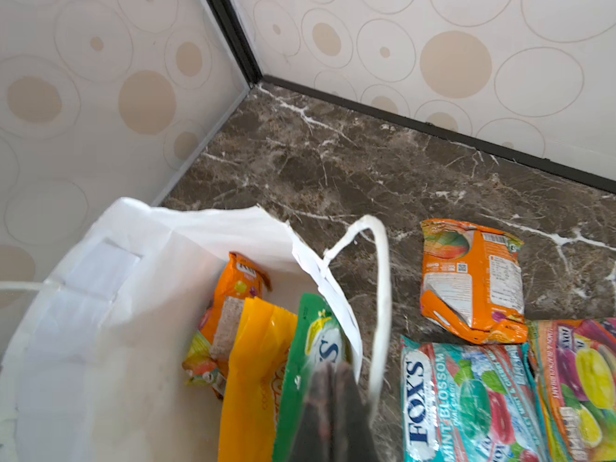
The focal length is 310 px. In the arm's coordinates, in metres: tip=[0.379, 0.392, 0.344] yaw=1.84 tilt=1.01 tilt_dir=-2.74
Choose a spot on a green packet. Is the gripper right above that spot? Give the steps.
Green packet: pixel (320, 344)
Going straight down, the gripper lands at: (385, 398)
Error right in the picture ≈ -0.042 m
Error up in the picture ≈ 0.035 m
Picture right, in the arm's axes = (cos(yaw), sin(yaw)) = (cos(1.84), sin(1.84)) = (-0.266, 0.964)
Picture up, in the arm's axes = (-sin(yaw), cos(yaw)) = (-0.964, -0.266)
Move = error right × picture right + error up × picture up = -0.042 × (-0.266, 0.964) + 0.035 × (-0.964, -0.266) = (-0.023, -0.050) m
Goal = tip + move = (0.379, 0.392) + (-0.023, -0.050) = (0.356, 0.342) m
Length of the move = √((-0.023)² + (-0.050)²) = 0.055 m
Lined up (within 0.02 m)? 0.055 ≥ 0.02, so no
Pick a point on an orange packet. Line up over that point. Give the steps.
Orange packet: pixel (470, 292)
Going straight down, the gripper lands at: (385, 398)
Error right in the picture ≈ 0.111 m
Error up in the picture ≈ 0.100 m
Picture right, in the arm's axes = (cos(yaw), sin(yaw)) = (cos(1.84), sin(1.84)) = (-0.266, 0.964)
Picture up, in the arm's axes = (-sin(yaw), cos(yaw)) = (-0.964, -0.266)
Move = error right × picture right + error up × picture up = 0.111 × (-0.266, 0.964) + 0.100 × (-0.964, -0.266) = (-0.126, 0.080) m
Goal = tip + move = (0.379, 0.392) + (-0.126, 0.080) = (0.253, 0.472) m
Length of the move = √((-0.126)² + 0.080²) = 0.149 m
Lined up already (within 0.02 m)? 0.149 ≥ 0.02, so no
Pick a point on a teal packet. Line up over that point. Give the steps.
Teal packet: pixel (468, 396)
Going straight down, the gripper lands at: (385, 398)
Error right in the picture ≈ 0.087 m
Error up in the picture ≈ 0.001 m
Picture right, in the arm's axes = (cos(yaw), sin(yaw)) = (cos(1.84), sin(1.84)) = (-0.266, 0.964)
Picture up, in the arm's axes = (-sin(yaw), cos(yaw)) = (-0.964, -0.266)
Move = error right × picture right + error up × picture up = 0.087 × (-0.266, 0.964) + 0.001 × (-0.964, -0.266) = (-0.024, 0.084) m
Goal = tip + move = (0.379, 0.392) + (-0.024, 0.084) = (0.355, 0.476) m
Length of the move = √((-0.024)² + 0.084²) = 0.087 m
Lined up already (within 0.02 m)? 0.087 ≥ 0.02, so no
